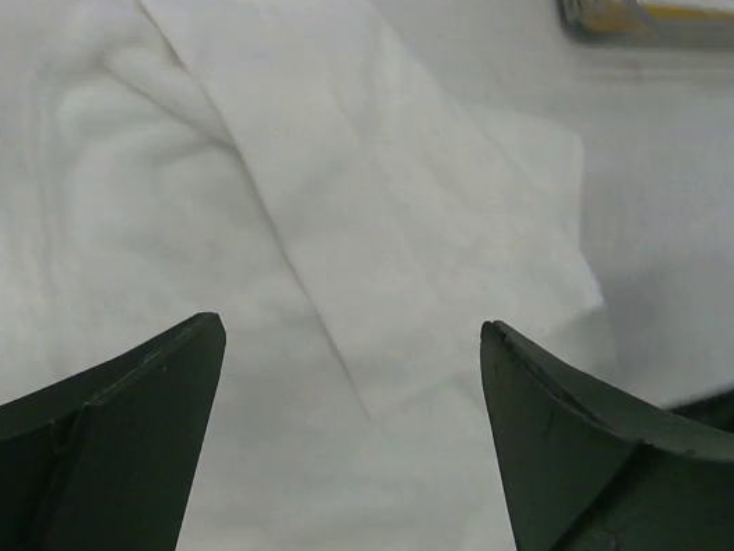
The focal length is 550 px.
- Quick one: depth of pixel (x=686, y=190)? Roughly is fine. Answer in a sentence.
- The camera is separated from pixel (x=686, y=190) by 522 millimetres.
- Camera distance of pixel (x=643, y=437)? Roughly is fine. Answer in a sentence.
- The distance from the camera to pixel (x=643, y=437) is 71 millimetres.
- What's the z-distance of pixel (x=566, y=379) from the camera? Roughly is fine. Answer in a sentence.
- In camera coordinates, pixel (x=566, y=379) has a depth of 98 millimetres.
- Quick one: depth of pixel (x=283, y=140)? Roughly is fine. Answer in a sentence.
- Seen from the camera, pixel (x=283, y=140) lies at a depth of 362 millimetres.
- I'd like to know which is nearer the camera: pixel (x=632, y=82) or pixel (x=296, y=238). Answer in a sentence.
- Depth-wise, of pixel (x=632, y=82) and pixel (x=296, y=238), the nearer is pixel (x=296, y=238).
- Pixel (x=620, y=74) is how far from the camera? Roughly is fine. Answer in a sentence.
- The depth of pixel (x=620, y=74) is 496 millimetres.
